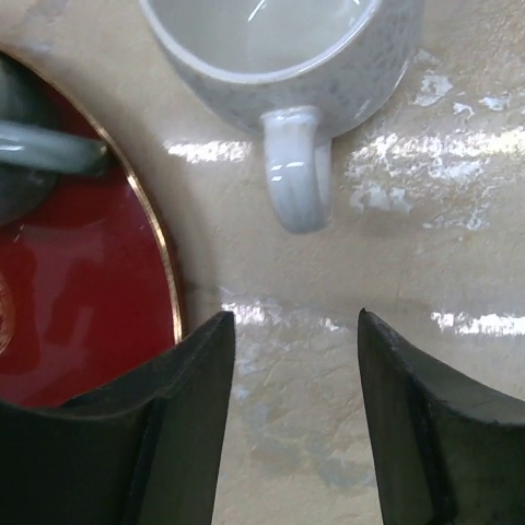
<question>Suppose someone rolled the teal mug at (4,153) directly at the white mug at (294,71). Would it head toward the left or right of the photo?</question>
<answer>right</answer>
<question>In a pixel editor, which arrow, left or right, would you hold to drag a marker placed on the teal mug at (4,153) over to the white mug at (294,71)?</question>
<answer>right</answer>
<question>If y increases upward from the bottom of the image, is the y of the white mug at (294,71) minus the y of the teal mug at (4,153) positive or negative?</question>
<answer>positive</answer>
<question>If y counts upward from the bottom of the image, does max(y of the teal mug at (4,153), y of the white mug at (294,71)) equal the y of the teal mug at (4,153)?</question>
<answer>no</answer>
